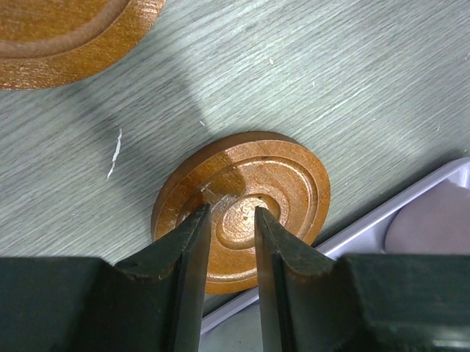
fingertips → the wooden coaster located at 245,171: 2.1 centimetres
